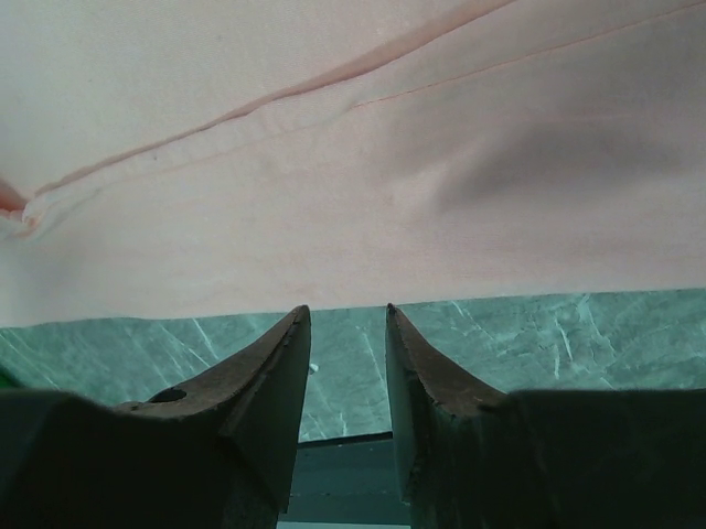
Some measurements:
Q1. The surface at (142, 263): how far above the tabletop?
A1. 0.0 centimetres

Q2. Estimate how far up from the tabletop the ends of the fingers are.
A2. 6.0 centimetres

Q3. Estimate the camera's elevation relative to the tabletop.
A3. 15.8 centimetres

